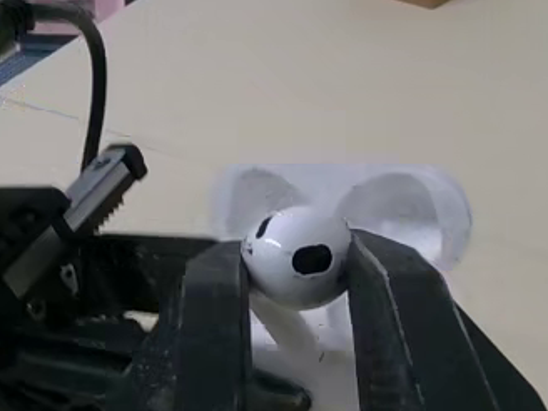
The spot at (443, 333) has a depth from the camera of 7.1 centimeters.
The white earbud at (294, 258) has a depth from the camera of 9.5 centimeters.
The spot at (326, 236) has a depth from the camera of 9.7 centimeters.
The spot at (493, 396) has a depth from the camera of 6.6 centimeters.
